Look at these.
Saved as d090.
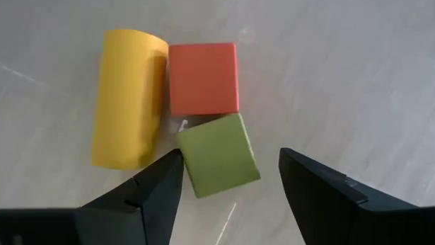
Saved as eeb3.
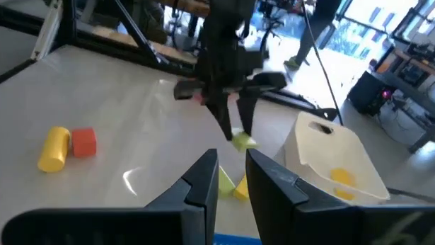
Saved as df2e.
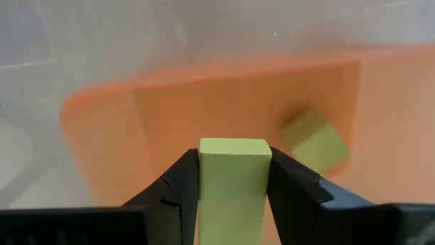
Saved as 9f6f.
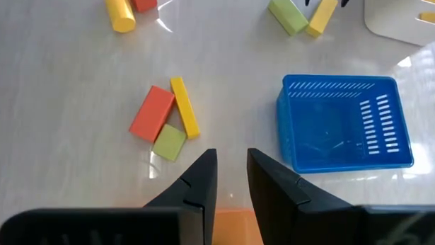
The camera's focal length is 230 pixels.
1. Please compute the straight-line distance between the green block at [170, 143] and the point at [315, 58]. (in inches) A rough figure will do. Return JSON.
{"value_in": 10}
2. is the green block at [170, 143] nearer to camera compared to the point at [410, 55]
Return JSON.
{"value": true}
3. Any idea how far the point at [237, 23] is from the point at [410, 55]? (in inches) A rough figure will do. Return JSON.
{"value_in": 11}
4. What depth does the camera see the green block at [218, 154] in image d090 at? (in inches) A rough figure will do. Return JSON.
{"value_in": 4}
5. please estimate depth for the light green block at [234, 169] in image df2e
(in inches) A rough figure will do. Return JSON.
{"value_in": 4}
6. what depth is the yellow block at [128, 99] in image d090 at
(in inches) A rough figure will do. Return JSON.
{"value_in": 4}
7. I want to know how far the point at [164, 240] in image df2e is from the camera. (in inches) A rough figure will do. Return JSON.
{"value_in": 2}
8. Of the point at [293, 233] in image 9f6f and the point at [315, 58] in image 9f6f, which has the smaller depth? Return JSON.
{"value": "point at [293, 233] in image 9f6f"}
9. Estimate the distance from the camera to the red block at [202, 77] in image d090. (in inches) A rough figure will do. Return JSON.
{"value_in": 4}
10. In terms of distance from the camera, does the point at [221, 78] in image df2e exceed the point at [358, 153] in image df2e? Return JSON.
{"value": false}
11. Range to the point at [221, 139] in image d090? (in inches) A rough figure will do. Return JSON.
{"value_in": 4}
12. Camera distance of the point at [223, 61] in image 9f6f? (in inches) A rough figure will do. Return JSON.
{"value_in": 13}
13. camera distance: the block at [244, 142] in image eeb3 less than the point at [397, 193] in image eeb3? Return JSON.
{"value": true}
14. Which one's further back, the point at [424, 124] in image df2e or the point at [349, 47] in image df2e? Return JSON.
{"value": "point at [424, 124] in image df2e"}
